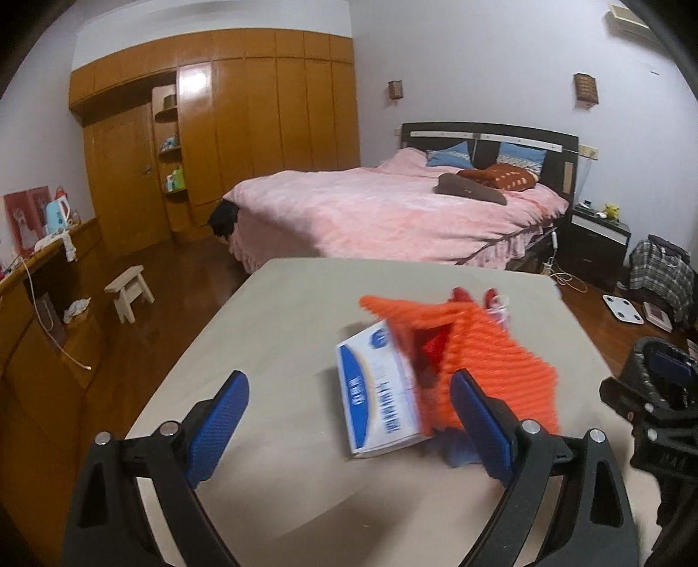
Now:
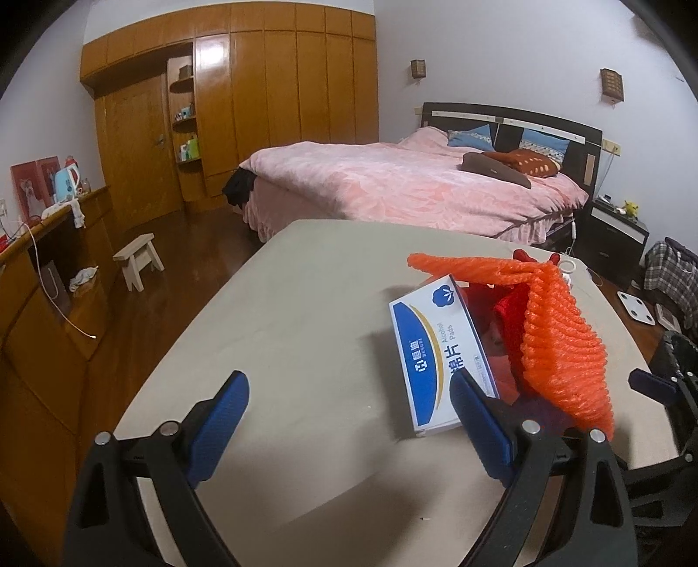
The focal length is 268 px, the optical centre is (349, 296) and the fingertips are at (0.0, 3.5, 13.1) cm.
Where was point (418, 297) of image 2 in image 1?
[358, 340]
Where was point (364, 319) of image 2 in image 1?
[327, 354]
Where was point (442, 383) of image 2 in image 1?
[373, 414]
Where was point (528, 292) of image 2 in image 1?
[449, 333]
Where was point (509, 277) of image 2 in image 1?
[432, 321]
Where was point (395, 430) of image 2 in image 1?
[342, 452]
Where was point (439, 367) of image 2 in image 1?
[371, 400]
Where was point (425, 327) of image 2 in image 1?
[362, 366]
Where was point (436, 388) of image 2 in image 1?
[368, 418]
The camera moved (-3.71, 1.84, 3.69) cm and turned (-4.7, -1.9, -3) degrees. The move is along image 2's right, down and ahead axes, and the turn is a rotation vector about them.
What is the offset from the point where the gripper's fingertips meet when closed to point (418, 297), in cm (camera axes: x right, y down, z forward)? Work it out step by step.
Same point in image 1: (358, 340)
Lens distortion: small
Without the rotation = (358, 340) rotated by (4.7, 1.9, 3) degrees = (365, 318)
Parallax in x = 365 - 418 = -53 px
Pixels from centre = 365 - 349 = 16 px
Depth = (focal length * move right - pixels from centre * move ahead) / parallax = (268 * (-3.71) - 16 * 3.69) / (-53) = (-994.28 - 59.04) / (-53) = -1053.32 / (-53) = 19.9 cm
Right of the camera = (x - centre x) * depth / focal length = (418 - 349) * 19.9 / 268 = 5.1 cm
Down from the camera = (y - centre y) * depth / focal length = (297 - 296) * 19.9 / 268 = 0.1 cm
From the fingertips = (right, down, depth) - fingertips = (5.1, 0.1, 19.9) - (0.0, 3.5, 13.1) = (5.1, -3.4, 6.8) cm
If I closed now, would that point be between the fingertips? no
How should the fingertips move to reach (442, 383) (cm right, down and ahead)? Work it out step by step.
Same point in image 1: (373, 414)
Lens distortion: too large to triangulate
Estimated depth ≈ 15.3 cm
Right of the camera ≈ 5.8 cm
Down from the camera ≈ 5.4 cm
From the fingertips = (right, down, depth) - fingertips = (5.8, 5.4, 15.3) - (0.0, 3.5, 13.1) = (5.8, 1.9, 2.2) cm
If I closed now, would that point be between the fingertips? no
